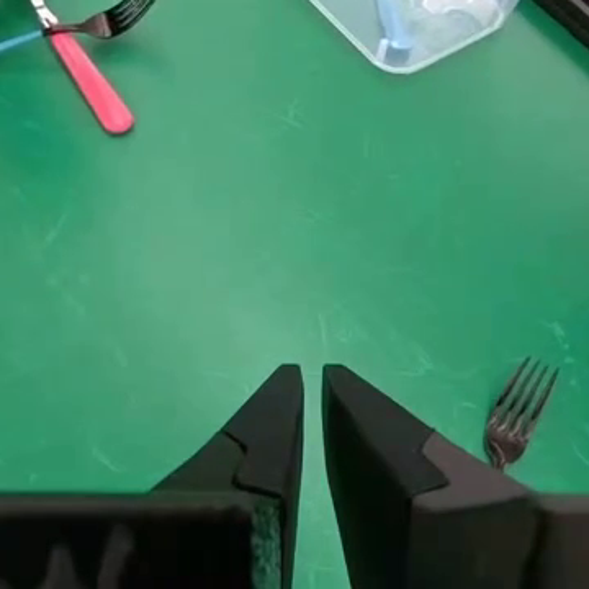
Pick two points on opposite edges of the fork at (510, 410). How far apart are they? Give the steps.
Physical size: about 2.2 cm
Edges: (496, 404), (536, 422)
Size in the image = sqrt((536 - 496)^2 + (422 - 404)^2) = 44 px
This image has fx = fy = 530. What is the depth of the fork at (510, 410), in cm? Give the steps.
Distance from the camera = focal length * physical size / size in the image = 530 * 2.2 / 44 = 26.5 cm
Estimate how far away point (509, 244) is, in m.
0.319
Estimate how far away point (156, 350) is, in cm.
28.3
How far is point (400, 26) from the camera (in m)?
0.381
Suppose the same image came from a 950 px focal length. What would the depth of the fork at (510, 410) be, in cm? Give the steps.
Distance from the camera = focal length * physical size / size in the image = 950 * 2.2 / 44 = 47.5 cm
